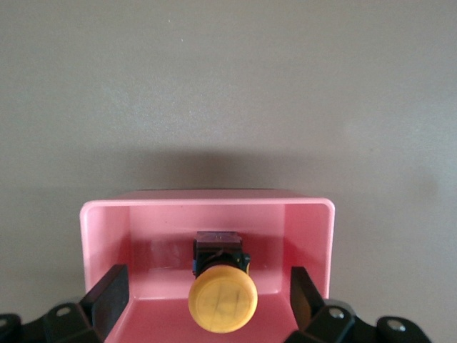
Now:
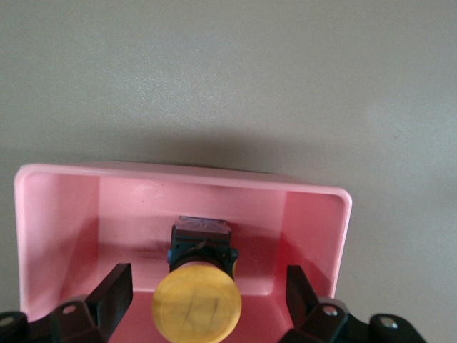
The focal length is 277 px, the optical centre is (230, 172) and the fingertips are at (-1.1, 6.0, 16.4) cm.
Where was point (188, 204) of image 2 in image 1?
[204, 221]
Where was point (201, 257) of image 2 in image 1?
[222, 262]
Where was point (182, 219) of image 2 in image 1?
[200, 234]
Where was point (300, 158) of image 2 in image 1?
[293, 172]
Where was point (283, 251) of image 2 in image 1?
[287, 252]
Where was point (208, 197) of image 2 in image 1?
[220, 214]
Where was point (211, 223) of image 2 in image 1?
[224, 235]
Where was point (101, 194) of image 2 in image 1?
[133, 218]
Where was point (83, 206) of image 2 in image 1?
[121, 229]
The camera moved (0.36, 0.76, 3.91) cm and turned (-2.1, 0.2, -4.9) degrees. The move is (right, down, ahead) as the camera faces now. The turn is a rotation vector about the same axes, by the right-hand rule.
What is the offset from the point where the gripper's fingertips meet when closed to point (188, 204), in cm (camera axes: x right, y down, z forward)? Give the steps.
Same point in image 1: (204, 221)
Lens distortion: small
Corrected for the turn = (204, 221) rotated by (2.1, -0.2, 4.9) degrees = (200, 208)
Disparity in x = 200 − 188 = 12 px
Pixels from centre = 200 − 230 = -30 px
Depth = (focal length × move right − pixels from centre × move ahead) ÷ disparity = (277 × 0.36 − (-30) × 3.91) ÷ 12 = (99.72 − (-117.3)) ÷ 12 = 217.02 ÷ 12 = 18.1 cm
Right of the camera = (x − centre x) × depth ÷ focal length = (188 − 230) × 18.1 ÷ 277 = -2.7 cm
Down from the camera = (y − centre y) × depth ÷ focal length = (204 − 172) × 18.1 ÷ 277 = 2.1 cm
Offset = (right, down, depth) − fingertips = (-2.7, 2.1, 18.1) − (-1.1, 6.0, 16.4) = (-1.6, -3.9, 1.7) cm
If I closed now, would that point be between the fingertips? no
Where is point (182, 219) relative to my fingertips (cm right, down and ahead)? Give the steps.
Same point in image 1: (200, 234)
Lens distortion: small
Corrected for the turn = (200, 234) rotated by (2.1, -0.2, 4.9) degrees = (195, 221)
Disparity in x = 195 − 182 = 13 px
Pixels from centre = 195 − 230 = -35 px
Depth = (focal length × move right − pixels from centre × move ahead) ÷ disparity = (277 × 0.36 − (-35) × 3.91) ÷ 13 = (99.72 − (-136.85)) ÷ 13 = 236.57 ÷ 13 = 18.2 cm
Right of the camera = (x − centre x) × depth ÷ focal length = (182 − 230) × 18.2 ÷ 277 = -3.2 cm
Down from the camera = (y − centre y) × depth ÷ focal length = (219 − 172) × 18.2 ÷ 277 = 3.1 cm
Offset = (right, down, depth) − fingertips = (-3.2, 3.1, 18.2) − (-1.1, 6.0, 16.4) = (-2.1, -2.9, 1.8) cm
If I closed now, would that point be between the fingertips? no
